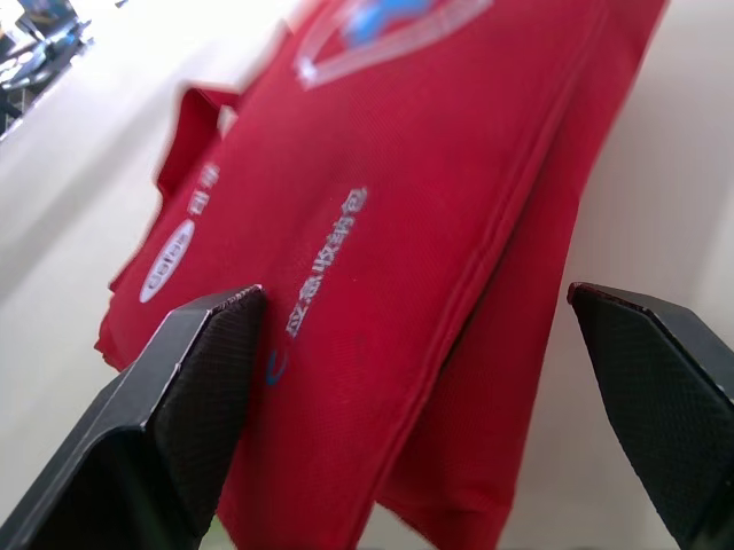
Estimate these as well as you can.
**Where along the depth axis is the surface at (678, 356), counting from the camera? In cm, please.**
Measured from the camera, the surface at (678, 356) is 6.6 cm away.

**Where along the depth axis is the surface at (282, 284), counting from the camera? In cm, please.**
Measured from the camera, the surface at (282, 284) is 10.5 cm away.

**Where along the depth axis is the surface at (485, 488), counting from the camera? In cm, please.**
Measured from the camera, the surface at (485, 488) is 7.6 cm away.

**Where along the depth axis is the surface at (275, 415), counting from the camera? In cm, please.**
Measured from the camera, the surface at (275, 415) is 8.6 cm away.

